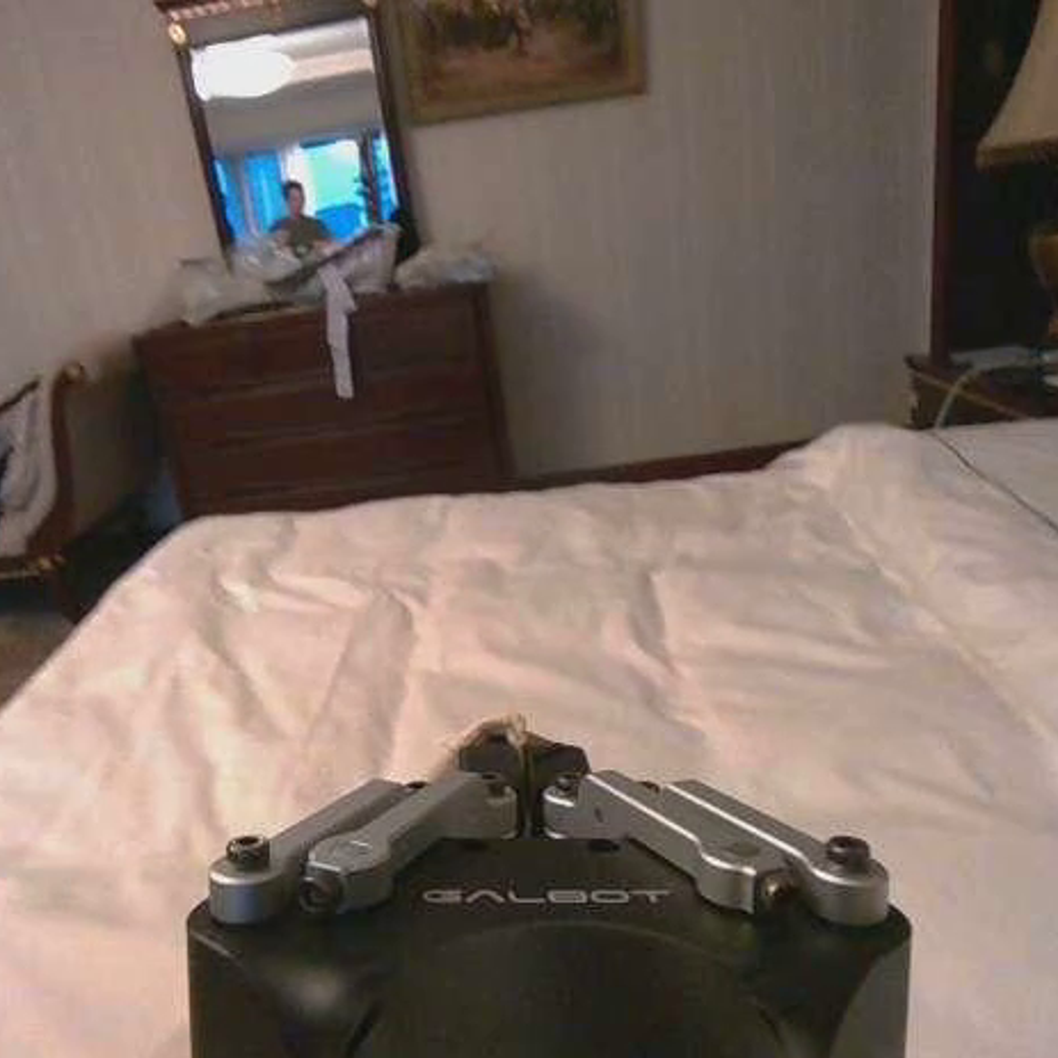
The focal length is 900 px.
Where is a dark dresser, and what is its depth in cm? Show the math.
Pixel: (261, 435)
Endpoints: (161, 429), (496, 383)
Apparent span = sqrt((496 - 161)^2 + (429 - 383)^2) = 338 px
True span ≈ 114.2 cm
Distance from the camera = focal length * true span / apparent span = 900 * 114.2 / 338 = 304.1 cm
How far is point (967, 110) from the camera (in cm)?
289.6
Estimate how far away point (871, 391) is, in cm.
338.5
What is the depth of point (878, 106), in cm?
304.1
